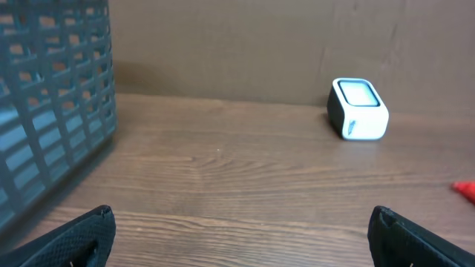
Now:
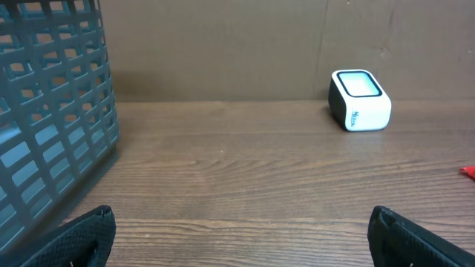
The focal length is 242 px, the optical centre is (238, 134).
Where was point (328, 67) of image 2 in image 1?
[329, 75]
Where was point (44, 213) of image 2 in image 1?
[35, 199]
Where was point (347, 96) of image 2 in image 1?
[346, 105]
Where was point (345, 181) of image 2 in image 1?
[339, 188]
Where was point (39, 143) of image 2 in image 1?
[36, 128]
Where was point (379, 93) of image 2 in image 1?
[378, 104]
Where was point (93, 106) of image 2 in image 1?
[91, 95]
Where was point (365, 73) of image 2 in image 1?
[365, 83]
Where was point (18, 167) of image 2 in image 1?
[13, 152]
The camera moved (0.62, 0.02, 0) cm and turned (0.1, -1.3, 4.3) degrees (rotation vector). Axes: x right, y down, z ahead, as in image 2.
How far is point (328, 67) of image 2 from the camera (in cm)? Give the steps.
Same point in image 1: (329, 75)
Lens distortion: small
Corrected for the turn = (329, 75) rotated by (-0.1, 1.3, -4.3) degrees = (331, 68)
Shift in x = 331 − 328 = 3 px, too small to triangulate
Depth by eye ≈ 57.5 cm
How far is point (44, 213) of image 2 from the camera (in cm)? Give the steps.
Same point in image 1: (35, 199)
Lens distortion: small
Corrected for the turn = (35, 199) rotated by (-0.1, 1.3, -4.3) degrees = (49, 213)
Shift in x = 49 − 44 = 5 px, too small to triangulate
Depth by eye ≈ 26.6 cm
